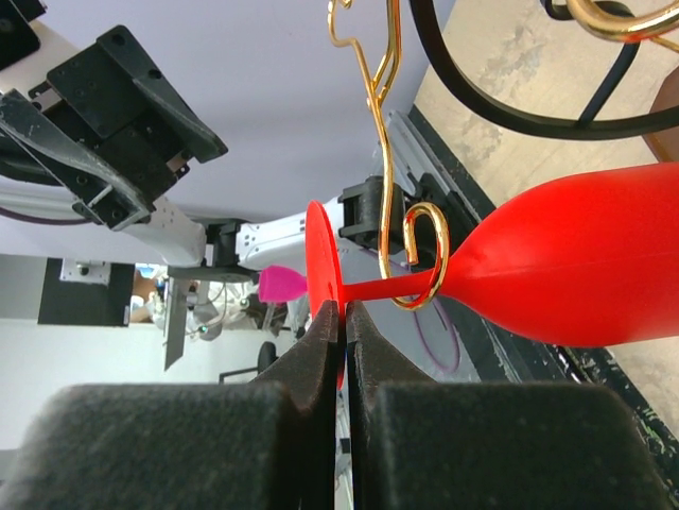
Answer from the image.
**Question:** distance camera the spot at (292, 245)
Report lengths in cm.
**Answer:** I'd estimate 58.2 cm.

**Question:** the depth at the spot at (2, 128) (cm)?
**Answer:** Maybe 24.9 cm.

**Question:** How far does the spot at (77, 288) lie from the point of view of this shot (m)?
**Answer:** The depth is 1.170 m.

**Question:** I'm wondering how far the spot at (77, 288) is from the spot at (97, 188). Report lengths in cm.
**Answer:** ~108.2 cm

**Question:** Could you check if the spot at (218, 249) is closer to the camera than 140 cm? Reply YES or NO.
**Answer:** YES.

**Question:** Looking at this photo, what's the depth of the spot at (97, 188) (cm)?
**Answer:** Estimated at 27.6 cm.

